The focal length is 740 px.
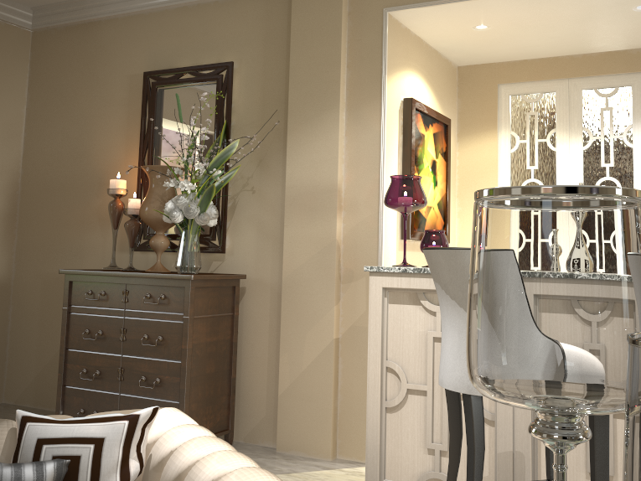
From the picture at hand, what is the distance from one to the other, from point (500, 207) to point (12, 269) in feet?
13.5

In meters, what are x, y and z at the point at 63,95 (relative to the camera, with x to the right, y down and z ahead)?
(-1.54, -0.87, 4.41)

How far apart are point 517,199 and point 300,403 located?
8.79 feet

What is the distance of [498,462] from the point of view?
267 cm

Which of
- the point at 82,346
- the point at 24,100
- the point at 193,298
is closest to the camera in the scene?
the point at 193,298

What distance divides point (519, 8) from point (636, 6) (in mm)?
514

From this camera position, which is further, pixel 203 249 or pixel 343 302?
pixel 203 249

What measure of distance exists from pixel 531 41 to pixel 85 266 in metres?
2.75

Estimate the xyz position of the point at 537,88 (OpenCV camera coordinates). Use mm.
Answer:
(1236, -864, 4152)

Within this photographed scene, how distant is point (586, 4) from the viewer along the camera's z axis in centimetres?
325

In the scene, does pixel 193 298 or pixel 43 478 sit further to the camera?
pixel 193 298

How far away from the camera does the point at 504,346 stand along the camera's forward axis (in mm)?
960

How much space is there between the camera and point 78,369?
3.64 m

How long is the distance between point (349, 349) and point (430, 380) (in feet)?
2.25

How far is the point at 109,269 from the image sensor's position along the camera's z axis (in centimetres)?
417

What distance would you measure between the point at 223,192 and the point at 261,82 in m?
0.59

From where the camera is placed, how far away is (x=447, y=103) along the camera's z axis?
4202 mm

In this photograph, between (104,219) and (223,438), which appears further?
(104,219)

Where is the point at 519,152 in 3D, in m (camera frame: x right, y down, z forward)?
(1.14, -0.50, 4.20)

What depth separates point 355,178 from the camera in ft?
11.4

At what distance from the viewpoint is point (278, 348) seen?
143 inches

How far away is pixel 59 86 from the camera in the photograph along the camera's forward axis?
443 centimetres

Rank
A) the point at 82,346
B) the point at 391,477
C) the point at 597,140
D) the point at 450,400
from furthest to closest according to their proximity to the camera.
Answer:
the point at 597,140
the point at 82,346
the point at 391,477
the point at 450,400
